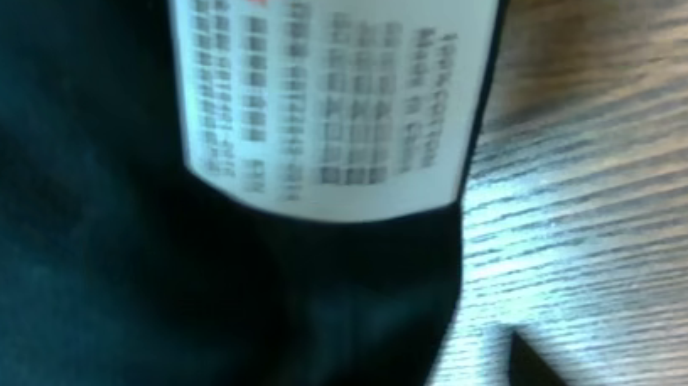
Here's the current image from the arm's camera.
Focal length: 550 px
<question>Find the depth of point column 125, row 203.
(A) 6.4 cm
(B) 12.7 cm</question>
<answer>(B) 12.7 cm</answer>
<question>What's the depth to point column 19, row 182?
(A) 8.9 cm
(B) 12.8 cm</question>
<answer>(B) 12.8 cm</answer>
<question>I'd like to know the distance between point column 125, row 203 and point column 262, row 378.
(A) 3.2 cm
(B) 6.9 cm</question>
<answer>(B) 6.9 cm</answer>
<question>Please report the distance between the lens and point column 29, row 309.
(A) 14.4 cm
(B) 9.0 cm
(C) 22.9 cm
(D) 36.5 cm</question>
<answer>(A) 14.4 cm</answer>
<question>Range to point column 262, row 378?
(A) 7.3 cm
(B) 14.8 cm</question>
<answer>(A) 7.3 cm</answer>
